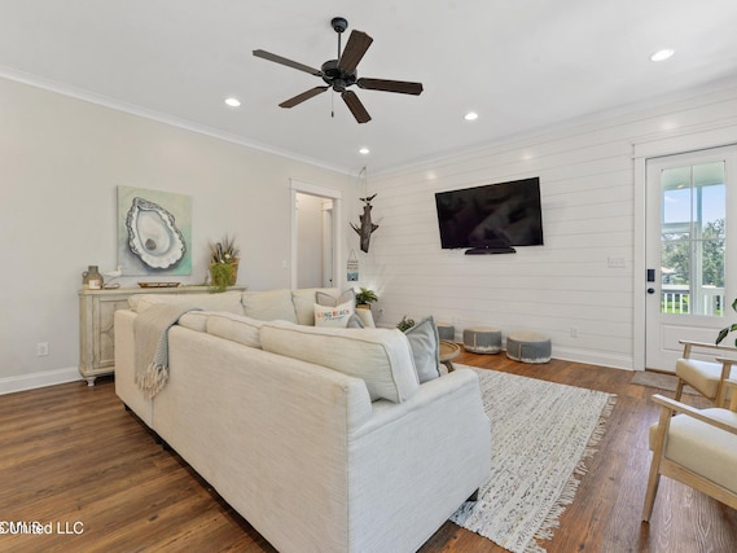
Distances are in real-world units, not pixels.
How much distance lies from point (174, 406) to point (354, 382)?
4.66 ft

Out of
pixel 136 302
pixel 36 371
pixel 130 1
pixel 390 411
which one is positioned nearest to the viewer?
pixel 390 411

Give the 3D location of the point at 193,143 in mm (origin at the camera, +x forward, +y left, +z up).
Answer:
(4290, 2088, 1606)

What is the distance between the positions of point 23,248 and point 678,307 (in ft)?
20.4

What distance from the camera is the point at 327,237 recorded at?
285 inches

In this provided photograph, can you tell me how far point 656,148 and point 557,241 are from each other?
1.29m

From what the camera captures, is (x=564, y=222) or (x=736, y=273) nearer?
(x=736, y=273)

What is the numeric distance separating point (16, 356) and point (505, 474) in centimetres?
415

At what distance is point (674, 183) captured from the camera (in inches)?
132

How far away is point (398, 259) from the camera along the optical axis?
227 inches

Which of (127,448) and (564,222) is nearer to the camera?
(127,448)

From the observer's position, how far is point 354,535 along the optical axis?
1.02m

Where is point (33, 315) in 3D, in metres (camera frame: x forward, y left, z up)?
(3.34, 3.06, -0.36)

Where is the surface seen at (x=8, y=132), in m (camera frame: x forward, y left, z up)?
(3.21, 3.14, 1.26)

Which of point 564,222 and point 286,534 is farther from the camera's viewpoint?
point 564,222

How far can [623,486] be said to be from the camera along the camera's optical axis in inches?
67.3

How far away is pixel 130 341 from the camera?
8.16 feet

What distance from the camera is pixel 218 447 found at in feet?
5.19

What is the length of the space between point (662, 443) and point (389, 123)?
383 centimetres

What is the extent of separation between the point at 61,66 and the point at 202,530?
12.4 feet

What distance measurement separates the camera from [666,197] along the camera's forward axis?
339 centimetres

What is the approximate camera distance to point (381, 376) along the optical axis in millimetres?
1163

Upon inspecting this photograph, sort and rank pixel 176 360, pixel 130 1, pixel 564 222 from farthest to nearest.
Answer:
pixel 564 222
pixel 130 1
pixel 176 360
